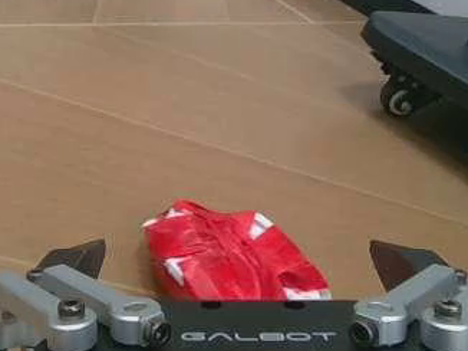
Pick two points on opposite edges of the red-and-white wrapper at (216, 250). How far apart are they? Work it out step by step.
True size ≈ 6.6 cm
Opposite edges: (148, 250), (300, 250)
Apparent size = 300 − 148 = 152 px
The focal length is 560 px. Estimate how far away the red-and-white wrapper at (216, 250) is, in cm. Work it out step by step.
Depth = focal length × true size / apparent size = 560 × 6.6 / 152 = 24.3 cm
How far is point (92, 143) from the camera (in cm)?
31.8
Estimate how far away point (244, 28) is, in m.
0.631
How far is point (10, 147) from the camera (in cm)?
28.6
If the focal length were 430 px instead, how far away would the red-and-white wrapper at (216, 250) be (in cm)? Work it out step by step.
Depth = focal length × true size / apparent size = 430 × 6.6 / 152 = 18.7 cm
